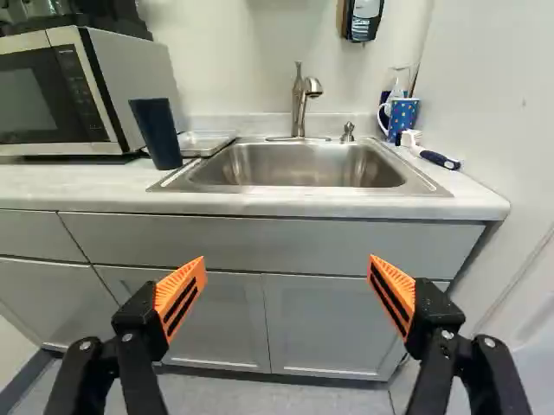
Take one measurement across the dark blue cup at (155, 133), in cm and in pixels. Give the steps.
Real size ~ 7.6 cm
Edges: (144, 137), (174, 127)
Apparent size = sqrt((174 - 144)**2 + (137 - 127)**2) = 32 px
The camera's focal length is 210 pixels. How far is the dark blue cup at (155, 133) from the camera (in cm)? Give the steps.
Distance from the camera = focal length * real size / apparent size = 210 * 7.6 / 32 = 49.9 cm
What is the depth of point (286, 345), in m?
0.666
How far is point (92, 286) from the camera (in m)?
0.550
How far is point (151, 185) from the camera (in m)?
0.470
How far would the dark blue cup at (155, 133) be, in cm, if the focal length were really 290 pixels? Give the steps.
Distance from the camera = focal length * real size / apparent size = 290 * 7.6 / 32 = 68.9 cm
